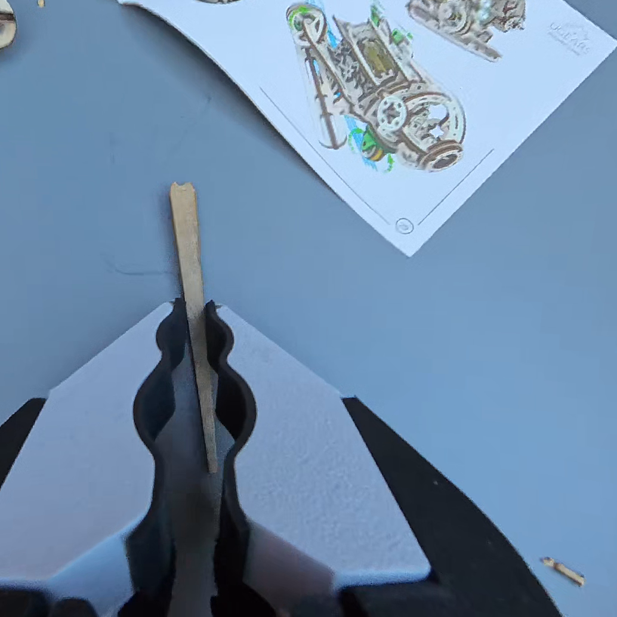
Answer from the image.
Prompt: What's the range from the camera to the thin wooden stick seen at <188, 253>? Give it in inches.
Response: 6.2

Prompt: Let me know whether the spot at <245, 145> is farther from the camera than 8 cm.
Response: Yes.

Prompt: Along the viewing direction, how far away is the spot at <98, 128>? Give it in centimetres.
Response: 16.9

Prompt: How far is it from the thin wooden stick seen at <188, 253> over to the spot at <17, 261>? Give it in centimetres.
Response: 5.8

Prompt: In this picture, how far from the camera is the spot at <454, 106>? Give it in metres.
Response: 0.210

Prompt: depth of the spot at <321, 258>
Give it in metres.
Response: 0.175

